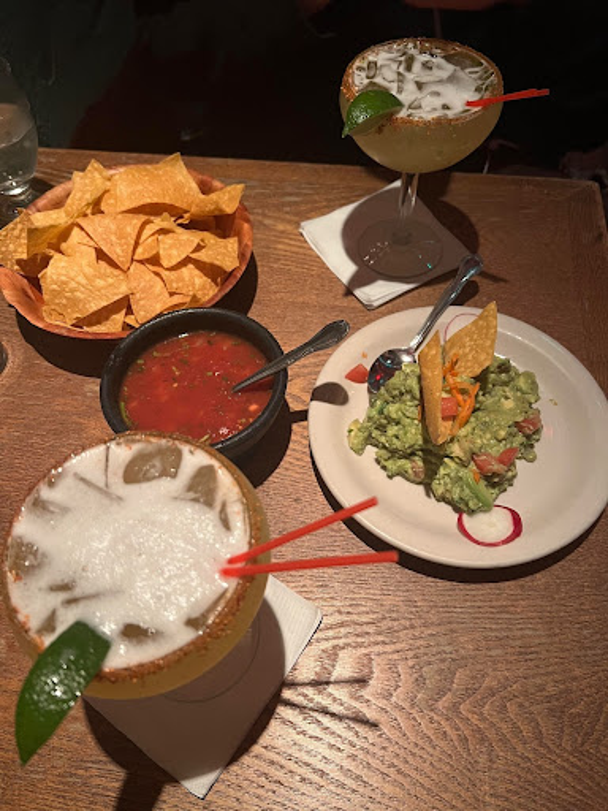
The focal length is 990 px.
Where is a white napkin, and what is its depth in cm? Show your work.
Location: (219, 696)
Edge pixels: (151, 757), (314, 605)
Span in pixels = sqrt((314 - 151)**2 + (757 - 605)**2) = 223 px
Physical span ~ 11.4 cm
Distance = focal length * physical span / span in pixels = 990 * 11.4 / 223 = 50.6 cm
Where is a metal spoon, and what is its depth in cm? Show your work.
Location: (409, 352)
Edge pixels: (369, 392), (480, 257)
Span in pixels = sqrt((480 - 369)**2 + (392 - 257)**2) = 175 px
Physical span ~ 11.0 cm
Distance = focal length * physical span / span in pixels = 990 * 11.0 / 175 = 62.2 cm
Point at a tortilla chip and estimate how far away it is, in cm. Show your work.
Location: (433, 388)
Edge pixels: (433, 335), (437, 444)
Span in pixels = sqrt((437 - 433)**2 + (444 - 335)**2) = 109 px
Physical span ~ 6.1 cm
Distance = focal length * physical span / span in pixels = 990 * 6.1 / 109 = 55.4 cm
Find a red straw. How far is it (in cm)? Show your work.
Location: (311, 564)
Edge pixels: (220, 572), (398, 555)
Span in pixels = sqrt((398 - 220)**2 + (572 - 555)**2) = 179 px
Physical span ~ 7.5 cm
Distance = focal length * physical span / span in pixels = 990 * 7.5 / 179 = 41.5 cm
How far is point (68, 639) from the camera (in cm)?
41.3
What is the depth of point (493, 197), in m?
0.76
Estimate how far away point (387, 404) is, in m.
0.60
